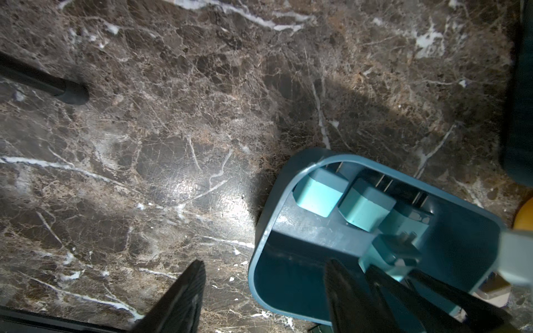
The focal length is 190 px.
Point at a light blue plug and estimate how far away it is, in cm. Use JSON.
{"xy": [319, 191], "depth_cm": 18.7}
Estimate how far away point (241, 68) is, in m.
0.175
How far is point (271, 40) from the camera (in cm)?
17.0
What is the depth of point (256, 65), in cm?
17.5
